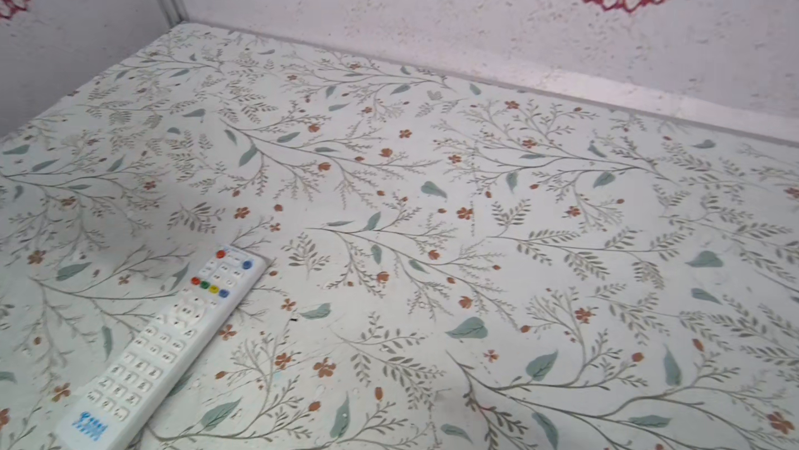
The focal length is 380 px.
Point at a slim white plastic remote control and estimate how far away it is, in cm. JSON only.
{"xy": [122, 397], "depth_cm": 27.4}
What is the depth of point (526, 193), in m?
0.396
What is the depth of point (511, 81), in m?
0.534
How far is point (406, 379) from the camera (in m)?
0.292
